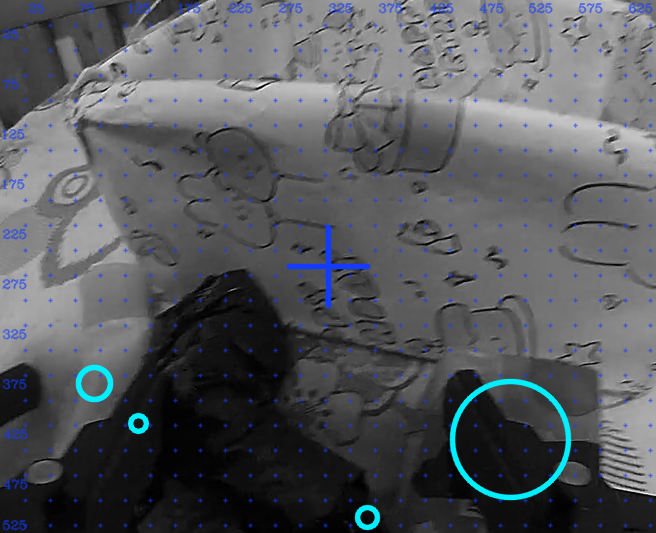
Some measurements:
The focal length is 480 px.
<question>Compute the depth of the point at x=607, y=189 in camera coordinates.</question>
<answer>3 in</answer>
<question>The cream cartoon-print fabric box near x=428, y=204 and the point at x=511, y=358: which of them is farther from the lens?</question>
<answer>the point at x=511, y=358</answer>
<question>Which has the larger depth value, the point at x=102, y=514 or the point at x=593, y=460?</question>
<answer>the point at x=593, y=460</answer>
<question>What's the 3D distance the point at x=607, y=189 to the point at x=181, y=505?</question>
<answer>6 in</answer>
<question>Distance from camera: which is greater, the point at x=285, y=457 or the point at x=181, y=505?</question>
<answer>the point at x=181, y=505</answer>
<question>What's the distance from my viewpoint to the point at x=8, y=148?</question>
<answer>12 in</answer>
